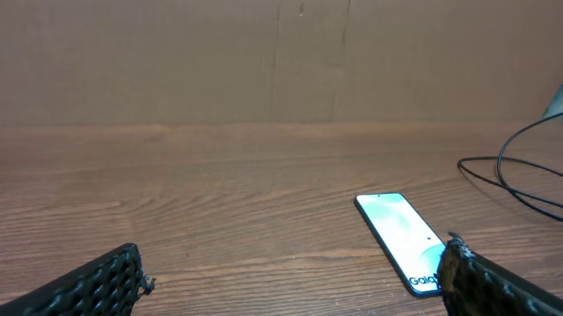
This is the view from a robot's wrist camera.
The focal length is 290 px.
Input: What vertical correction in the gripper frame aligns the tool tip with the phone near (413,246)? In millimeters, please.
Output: 163 mm down.
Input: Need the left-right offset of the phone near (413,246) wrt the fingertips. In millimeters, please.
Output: 153 mm right.
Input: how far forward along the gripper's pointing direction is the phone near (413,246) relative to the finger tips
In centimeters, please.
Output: 18.1 cm.
